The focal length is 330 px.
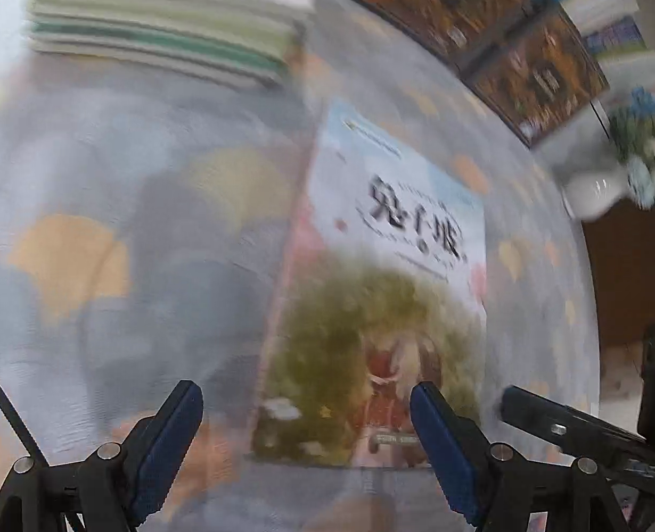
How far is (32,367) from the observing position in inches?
3.38

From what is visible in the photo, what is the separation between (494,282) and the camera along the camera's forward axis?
0.26 m

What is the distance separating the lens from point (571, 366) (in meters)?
0.34

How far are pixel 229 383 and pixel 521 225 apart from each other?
357 mm

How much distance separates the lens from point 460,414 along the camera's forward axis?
0.648 ft

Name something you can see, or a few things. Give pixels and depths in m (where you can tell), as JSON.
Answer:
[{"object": "wooden cabinet", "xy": [628, 273]}, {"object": "grey fan-patterned tablecloth", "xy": [85, 263], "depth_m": 0.111}, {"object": "thin picture book", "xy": [378, 316], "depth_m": 0.183}]

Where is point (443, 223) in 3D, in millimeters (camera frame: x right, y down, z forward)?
(91, -34, 245)

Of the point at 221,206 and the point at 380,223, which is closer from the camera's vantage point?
the point at 221,206

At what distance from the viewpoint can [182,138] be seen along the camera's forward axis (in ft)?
0.50

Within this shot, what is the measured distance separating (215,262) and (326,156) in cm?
10.1

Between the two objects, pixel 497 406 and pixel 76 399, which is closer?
pixel 76 399

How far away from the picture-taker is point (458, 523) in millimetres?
171

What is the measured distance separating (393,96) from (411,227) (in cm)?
13.9

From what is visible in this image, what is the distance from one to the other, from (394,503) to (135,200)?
213mm

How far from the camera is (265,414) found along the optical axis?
13.3cm

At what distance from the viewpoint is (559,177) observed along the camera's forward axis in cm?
59.6

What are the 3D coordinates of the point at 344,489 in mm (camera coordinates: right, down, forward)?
(11, 113, 139)

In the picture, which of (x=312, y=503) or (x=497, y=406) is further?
(x=497, y=406)
